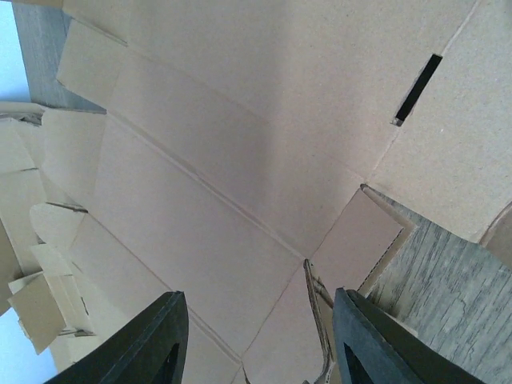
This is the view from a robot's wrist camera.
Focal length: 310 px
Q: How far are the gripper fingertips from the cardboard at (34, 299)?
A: ~41.5 cm
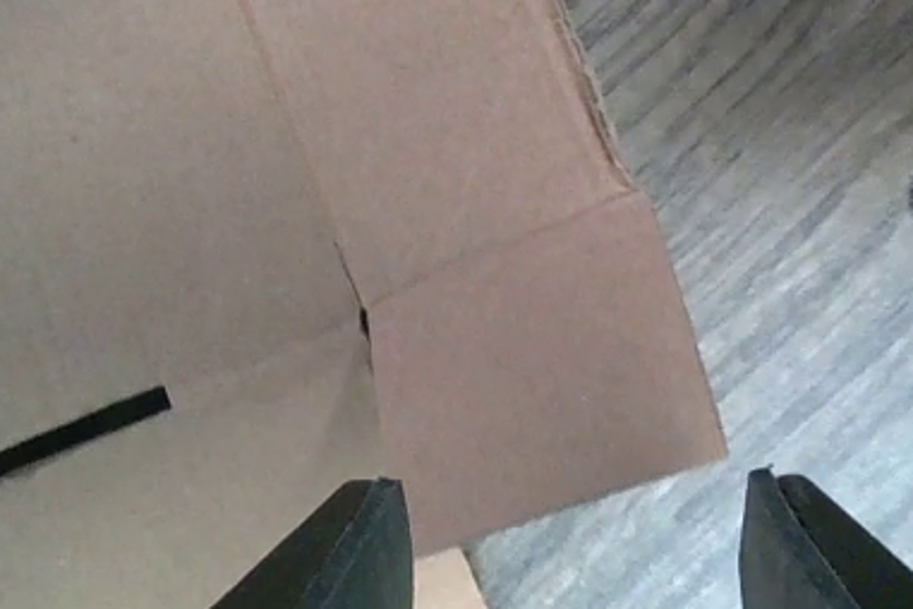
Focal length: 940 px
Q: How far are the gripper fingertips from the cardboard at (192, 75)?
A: ~10.1 cm
